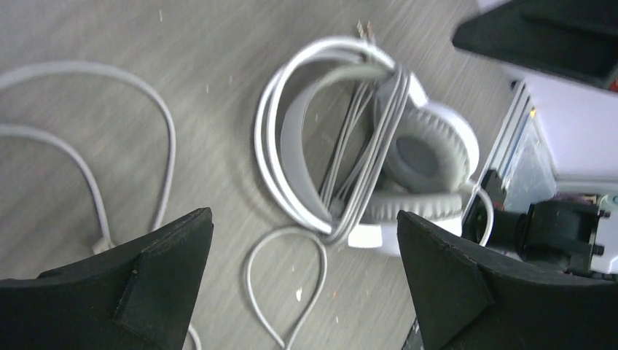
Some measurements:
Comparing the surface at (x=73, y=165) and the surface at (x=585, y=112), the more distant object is the surface at (x=585, y=112).
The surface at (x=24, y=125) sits 0.18 meters from the camera.
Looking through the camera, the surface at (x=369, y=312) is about 0.36 meters away.
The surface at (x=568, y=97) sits 0.57 meters from the camera.
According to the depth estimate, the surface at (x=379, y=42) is 0.36 meters from the camera.
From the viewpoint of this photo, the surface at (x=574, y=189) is 0.69 meters away.
